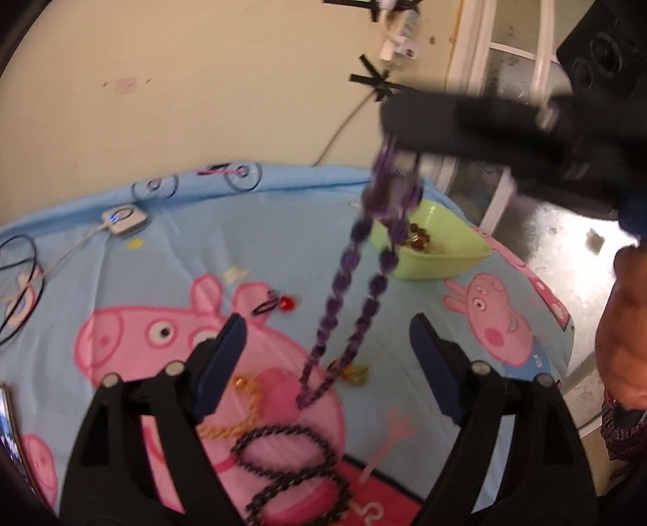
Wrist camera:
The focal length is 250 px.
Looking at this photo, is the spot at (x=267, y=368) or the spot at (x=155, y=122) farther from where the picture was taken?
Ranking the spot at (x=267, y=368) and the spot at (x=155, y=122) by depth, the farther comes out as the spot at (x=155, y=122).
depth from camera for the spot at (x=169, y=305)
Relative to the camera, the spot at (x=169, y=305) sits at a depth of 200mm.
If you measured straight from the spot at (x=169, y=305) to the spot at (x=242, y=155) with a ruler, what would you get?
The spot at (x=169, y=305) and the spot at (x=242, y=155) sit about 306mm from each other.
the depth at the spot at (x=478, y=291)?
The spot at (x=478, y=291) sits 309mm from the camera.
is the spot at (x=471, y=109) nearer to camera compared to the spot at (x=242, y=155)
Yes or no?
Yes
